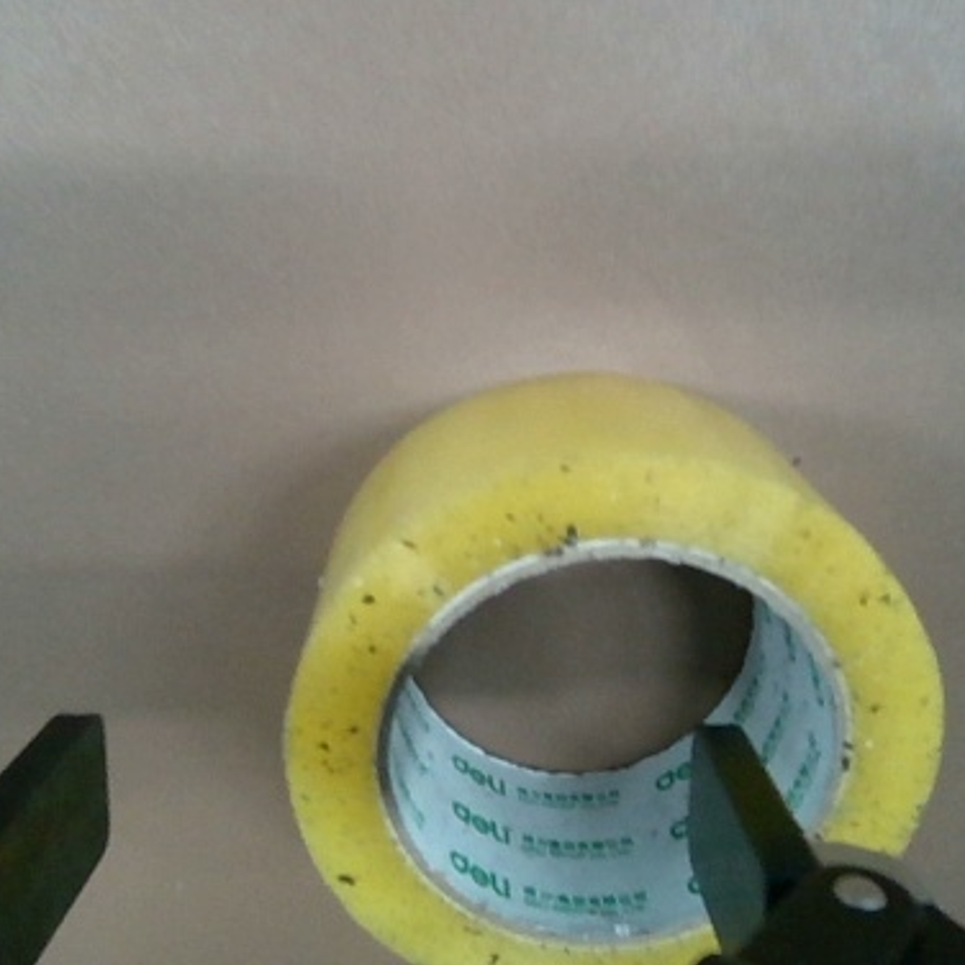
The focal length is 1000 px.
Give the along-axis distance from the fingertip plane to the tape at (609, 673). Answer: The tape at (609, 673): 4.6 cm.
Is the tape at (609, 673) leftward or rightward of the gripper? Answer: For the tape at (609, 673), it's right.
